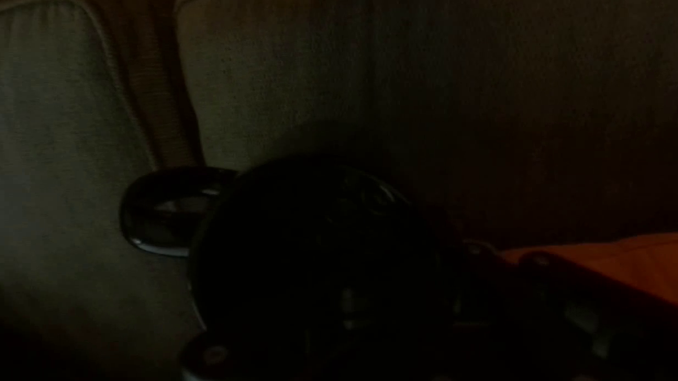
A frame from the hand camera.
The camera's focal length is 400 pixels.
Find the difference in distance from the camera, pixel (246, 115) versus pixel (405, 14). 5.0 cm
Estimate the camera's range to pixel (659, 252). 20.3 cm
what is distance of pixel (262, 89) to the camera 28.0 cm
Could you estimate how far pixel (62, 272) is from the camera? 37.8 cm
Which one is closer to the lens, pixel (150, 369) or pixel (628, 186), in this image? Pixel (628, 186)
